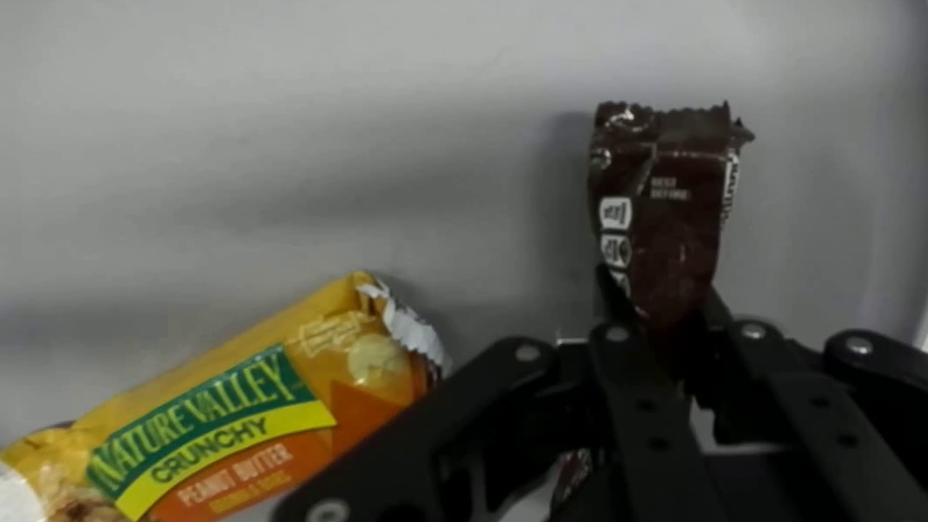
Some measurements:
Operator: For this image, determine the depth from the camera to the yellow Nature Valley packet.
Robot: Measured from the camera, the yellow Nature Valley packet is 15.4 centimetres away.
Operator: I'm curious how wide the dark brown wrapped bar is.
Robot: The width of the dark brown wrapped bar is 2.8 centimetres.
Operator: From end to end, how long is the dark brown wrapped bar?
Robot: The object referred to as the dark brown wrapped bar is roughly 4.7 centimetres long.
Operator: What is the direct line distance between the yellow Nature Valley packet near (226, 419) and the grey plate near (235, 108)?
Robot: The distance from the yellow Nature Valley packet to the grey plate is 7.6 centimetres.
